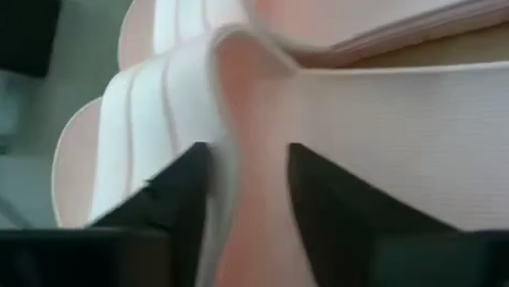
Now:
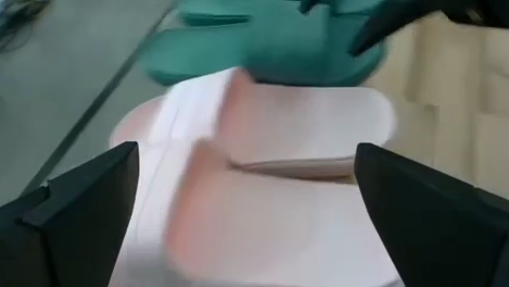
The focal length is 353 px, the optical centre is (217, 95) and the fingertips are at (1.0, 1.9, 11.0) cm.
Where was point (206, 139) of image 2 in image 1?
[237, 25]
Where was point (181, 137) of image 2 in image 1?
[198, 35]
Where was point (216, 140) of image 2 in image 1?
[251, 23]
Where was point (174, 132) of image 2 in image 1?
[182, 25]
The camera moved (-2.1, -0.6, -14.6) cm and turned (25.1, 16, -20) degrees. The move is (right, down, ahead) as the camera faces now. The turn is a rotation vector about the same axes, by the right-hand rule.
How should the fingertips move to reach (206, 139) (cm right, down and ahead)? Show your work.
In image 1: (237, 25)
Lens distortion: small
Without the rotation = (237, 25) rotated by (-25.1, -16, 20) degrees = (133, 174)
Disparity in x = 133 − 206 = -73 px
Pixels from centre = 133 − 217 = -84 px
Depth = (focal length × move right − pixels from centre × move ahead) ÷ disparity = (353 × (-2.1) − (-84) × (-14.6)) ÷ (-73) = (-741.3 − 1226.4) ÷ (-73) = -1967.7 ÷ (-73) = 27.0 cm
Right of the camera = (x − centre x) × depth ÷ focal length = (206 − 217) × 27.0 ÷ 353 = -0.8 cm
Down from the camera = (y − centre y) × depth ÷ focal length = (139 − 95) × 27.0 ÷ 353 = 3.4 cm
From the fingertips = (right, down, depth) − fingertips = (-0.8, 3.4, 27.0) − (1.0, 1.9, 11.0) = (-1.8, 1.5, 16.0) cm
Between the fingers? no
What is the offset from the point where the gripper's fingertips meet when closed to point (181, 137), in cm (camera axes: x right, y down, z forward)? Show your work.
In image 1: (198, 35)
Lens distortion: small
Without the rotation = (198, 35) rotated by (-25.1, -16, 20) degrees = (89, 170)
Disparity in x = 89 − 181 = -92 px
Pixels from centre = 89 − 217 = -128 px
Depth = (focal length × move right − pixels from centre × move ahead) ÷ disparity = (353 × (-2.1) − (-128) × (-14.6)) ÷ (-92) = (-741.3 − 1868.8) ÷ (-92) = -2610.1 ÷ (-92) = 28.4 cm
Right of the camera = (x − centre x) × depth ÷ focal length = (181 − 217) × 28.4 ÷ 353 = -2.9 cm
Down from the camera = (y − centre y) × depth ÷ focal length = (137 − 95) × 28.4 ÷ 353 = 3.4 cm
From the fingertips = (right, down, depth) − fingertips = (-2.9, 3.4, 28.4) − (1.0, 1.9, 11.0) = (-3.9, 1.5, 17.4) cm
Between the fingers? no
